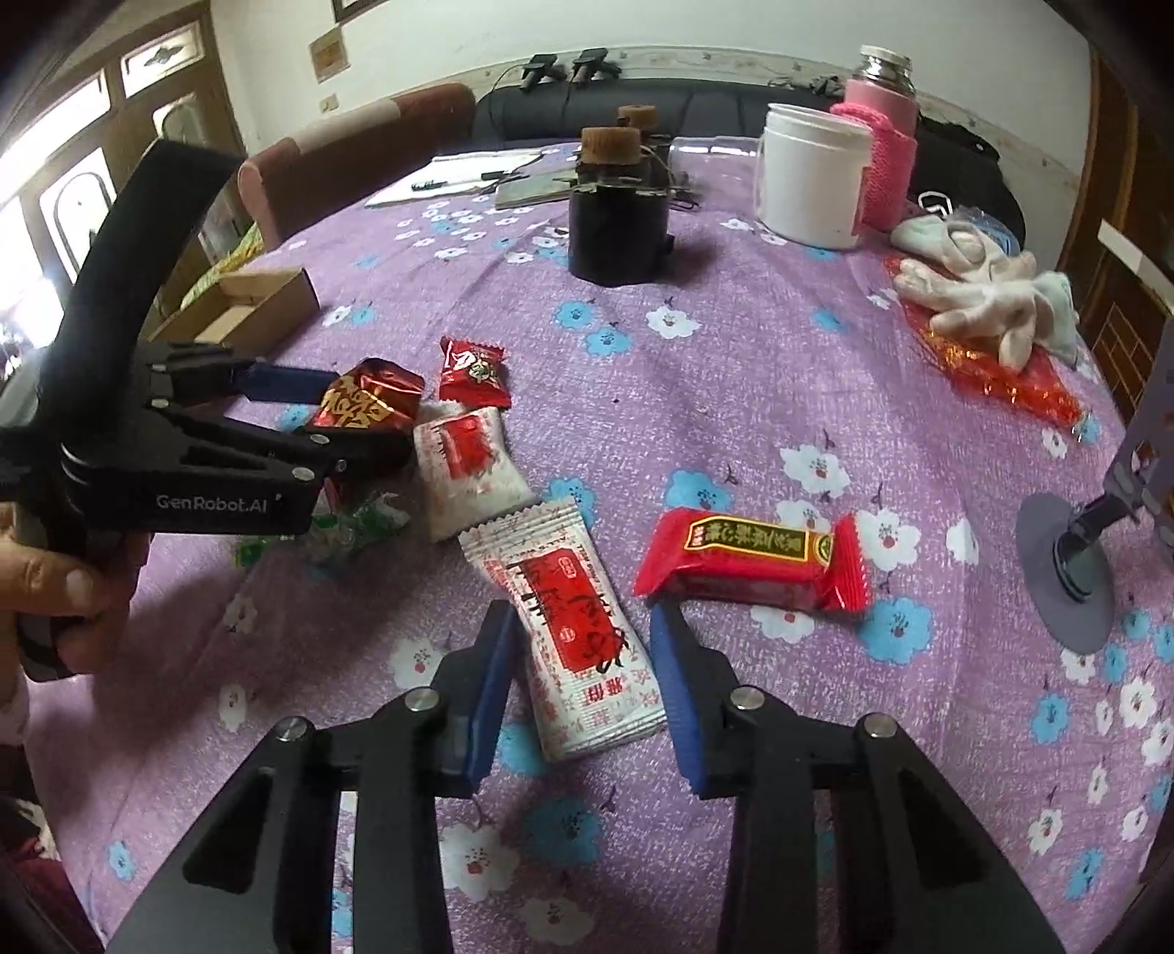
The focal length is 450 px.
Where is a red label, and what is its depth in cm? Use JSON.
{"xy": [588, 641], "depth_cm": 12.0}
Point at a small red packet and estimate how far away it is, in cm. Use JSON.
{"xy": [470, 376], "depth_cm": 18.3}
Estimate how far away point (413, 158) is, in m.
1.218
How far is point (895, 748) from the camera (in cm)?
5.7
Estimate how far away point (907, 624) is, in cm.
11.3
